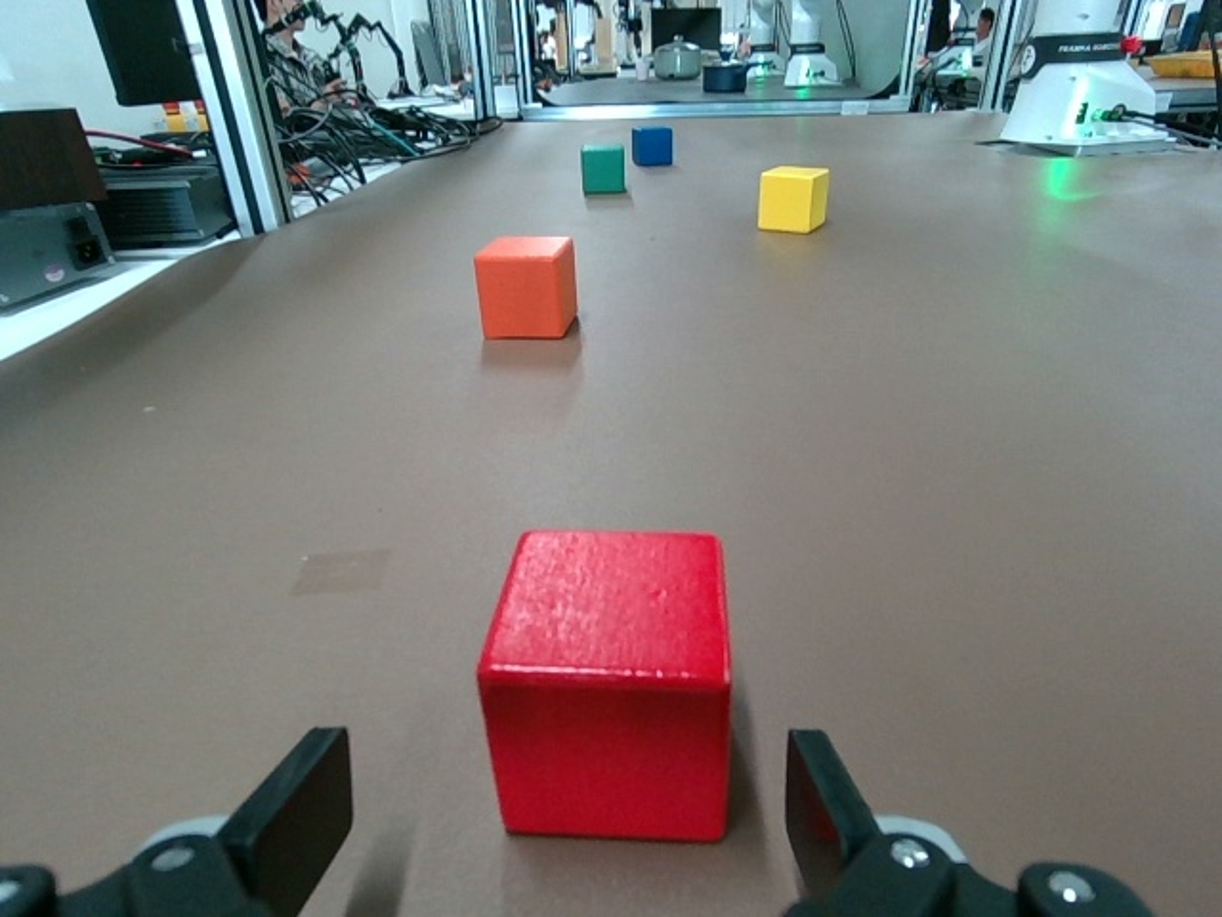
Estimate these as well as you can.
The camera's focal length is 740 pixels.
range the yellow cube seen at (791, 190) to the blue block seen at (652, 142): 48.2 centimetres.
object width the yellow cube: 5.9 centimetres.
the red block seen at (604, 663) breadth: 4.9 centimetres.
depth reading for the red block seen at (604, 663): 14.5 centimetres.
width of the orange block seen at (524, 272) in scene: 5.8 centimetres.
